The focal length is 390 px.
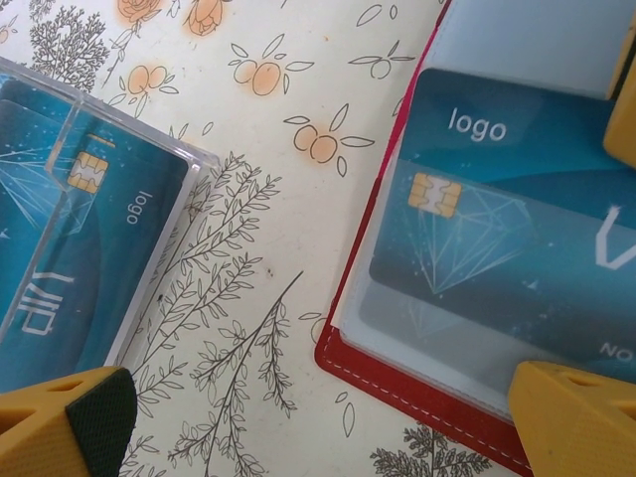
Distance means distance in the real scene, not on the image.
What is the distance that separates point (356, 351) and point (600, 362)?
0.188ft

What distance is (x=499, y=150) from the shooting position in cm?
9.1

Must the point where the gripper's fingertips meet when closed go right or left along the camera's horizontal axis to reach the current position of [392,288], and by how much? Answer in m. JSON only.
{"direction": "right", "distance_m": 0.019}

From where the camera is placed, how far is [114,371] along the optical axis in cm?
8.8

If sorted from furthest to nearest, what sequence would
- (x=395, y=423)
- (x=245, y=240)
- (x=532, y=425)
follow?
(x=245, y=240), (x=395, y=423), (x=532, y=425)

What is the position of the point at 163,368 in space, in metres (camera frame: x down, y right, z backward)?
(0.046, -0.053, -0.137)

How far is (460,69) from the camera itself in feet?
0.305

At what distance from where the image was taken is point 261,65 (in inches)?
5.62

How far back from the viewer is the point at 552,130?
8.7 centimetres

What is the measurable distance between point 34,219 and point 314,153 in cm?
8.8

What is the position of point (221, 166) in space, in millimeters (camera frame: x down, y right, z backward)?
(-26, -34, -142)

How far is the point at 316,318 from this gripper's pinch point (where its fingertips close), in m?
0.029

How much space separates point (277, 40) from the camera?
0.466ft

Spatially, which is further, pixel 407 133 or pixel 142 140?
pixel 142 140

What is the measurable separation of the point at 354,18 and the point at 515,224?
89 millimetres

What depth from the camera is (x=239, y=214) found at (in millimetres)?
136

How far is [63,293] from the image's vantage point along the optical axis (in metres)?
0.123

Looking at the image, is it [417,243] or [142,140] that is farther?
[142,140]

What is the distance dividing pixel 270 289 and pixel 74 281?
6.3cm

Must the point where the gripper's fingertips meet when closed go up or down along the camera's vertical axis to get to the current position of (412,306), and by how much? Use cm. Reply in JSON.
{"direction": "up", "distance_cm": 1.7}

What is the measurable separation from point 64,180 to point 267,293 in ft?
0.234

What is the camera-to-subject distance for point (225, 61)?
14.9 centimetres

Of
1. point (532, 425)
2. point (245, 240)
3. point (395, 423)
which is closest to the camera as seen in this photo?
point (532, 425)

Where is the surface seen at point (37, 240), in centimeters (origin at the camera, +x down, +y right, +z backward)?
(0.1, -8.4, -11.8)

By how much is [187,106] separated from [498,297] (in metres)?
0.128

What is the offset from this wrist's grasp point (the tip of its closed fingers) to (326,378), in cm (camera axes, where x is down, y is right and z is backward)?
(0.7, 0.2, -2.3)

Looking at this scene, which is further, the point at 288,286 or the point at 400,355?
the point at 288,286
